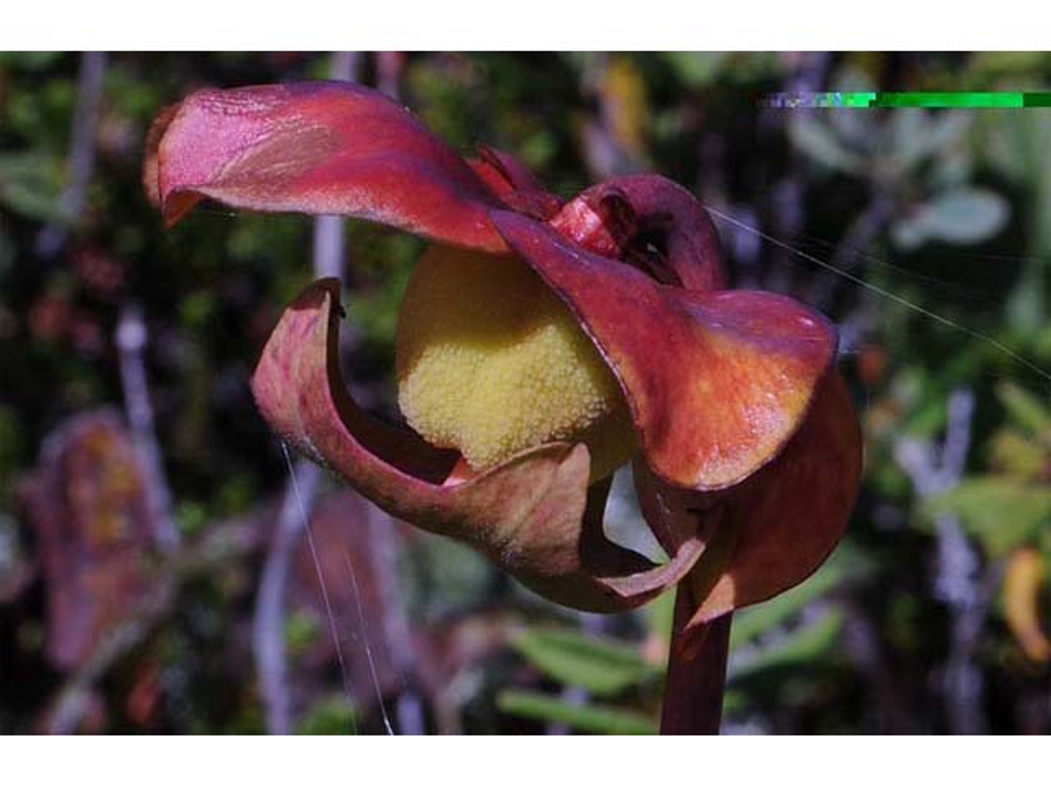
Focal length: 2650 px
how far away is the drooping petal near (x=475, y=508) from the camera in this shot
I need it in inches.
7.2 in

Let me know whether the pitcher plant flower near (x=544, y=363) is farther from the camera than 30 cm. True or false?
false

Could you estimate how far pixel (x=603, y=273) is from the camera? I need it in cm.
18.1 cm

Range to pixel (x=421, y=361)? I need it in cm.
19.7 cm

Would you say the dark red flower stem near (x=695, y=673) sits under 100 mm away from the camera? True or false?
false

